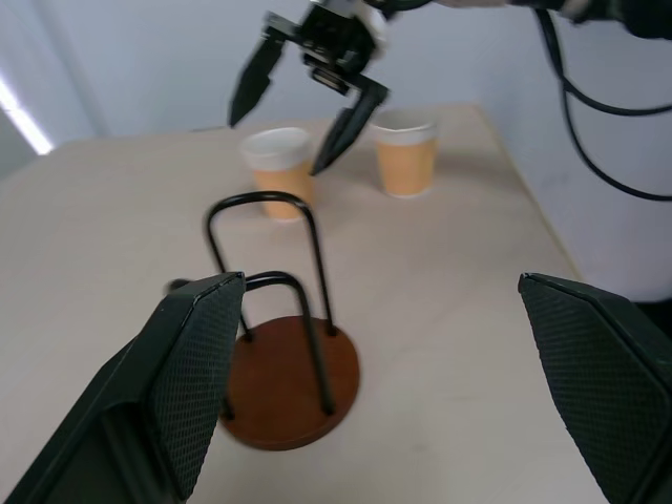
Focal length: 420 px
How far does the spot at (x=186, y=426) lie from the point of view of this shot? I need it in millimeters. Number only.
69
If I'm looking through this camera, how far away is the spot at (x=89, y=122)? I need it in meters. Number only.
0.966
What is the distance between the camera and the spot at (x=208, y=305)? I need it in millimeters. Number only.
80
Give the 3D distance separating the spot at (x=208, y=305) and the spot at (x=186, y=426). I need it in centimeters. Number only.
2.2
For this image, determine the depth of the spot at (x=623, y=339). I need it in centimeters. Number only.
6.8
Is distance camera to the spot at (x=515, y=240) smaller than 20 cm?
No
